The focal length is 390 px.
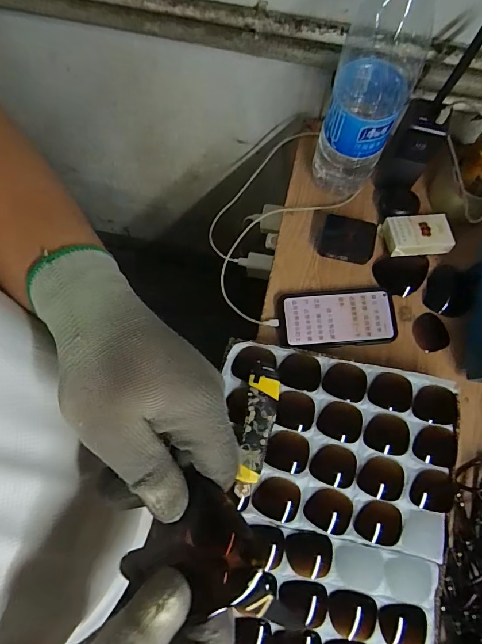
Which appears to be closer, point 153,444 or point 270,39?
point 153,444

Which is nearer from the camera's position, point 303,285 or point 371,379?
point 371,379

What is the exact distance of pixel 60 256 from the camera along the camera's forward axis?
212 mm

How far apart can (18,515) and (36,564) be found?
38 mm

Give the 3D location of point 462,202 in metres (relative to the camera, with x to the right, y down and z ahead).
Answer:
(0.325, -0.173, 0.589)

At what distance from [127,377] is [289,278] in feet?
1.433

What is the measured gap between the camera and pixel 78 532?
24.7 centimetres

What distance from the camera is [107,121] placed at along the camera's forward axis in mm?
815

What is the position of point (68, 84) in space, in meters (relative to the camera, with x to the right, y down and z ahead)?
(-0.313, -0.428, 0.740)

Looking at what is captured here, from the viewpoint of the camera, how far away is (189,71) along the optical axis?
63.0cm

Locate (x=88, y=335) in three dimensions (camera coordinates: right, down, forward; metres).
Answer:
(-0.076, 0.007, 0.196)

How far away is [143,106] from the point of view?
0.743 meters

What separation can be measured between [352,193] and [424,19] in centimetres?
21.7

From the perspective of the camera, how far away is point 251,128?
0.734 meters

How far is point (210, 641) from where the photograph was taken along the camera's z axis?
0.170 metres

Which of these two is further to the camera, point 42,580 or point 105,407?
point 42,580

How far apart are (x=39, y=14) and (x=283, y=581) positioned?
0.829 metres

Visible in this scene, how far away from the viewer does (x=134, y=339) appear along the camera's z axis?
0.197 metres

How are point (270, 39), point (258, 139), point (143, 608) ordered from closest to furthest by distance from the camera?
point (143, 608) < point (270, 39) < point (258, 139)

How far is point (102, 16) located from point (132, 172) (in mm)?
416

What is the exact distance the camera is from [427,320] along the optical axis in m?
0.581

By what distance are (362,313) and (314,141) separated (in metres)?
0.289

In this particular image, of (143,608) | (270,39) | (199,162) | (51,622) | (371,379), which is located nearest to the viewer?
(143,608)
